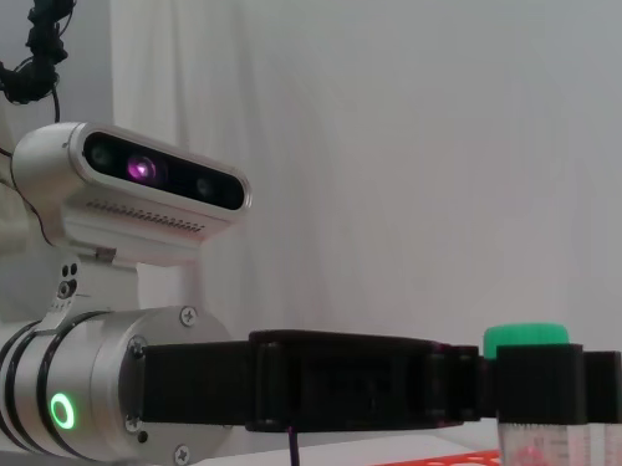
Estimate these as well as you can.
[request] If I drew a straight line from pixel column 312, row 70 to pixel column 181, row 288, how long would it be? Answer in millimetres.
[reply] about 381 mm
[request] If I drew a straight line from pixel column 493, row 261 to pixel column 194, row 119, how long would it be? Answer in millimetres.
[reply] about 671 mm
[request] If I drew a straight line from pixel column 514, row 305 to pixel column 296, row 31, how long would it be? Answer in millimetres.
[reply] about 542 mm
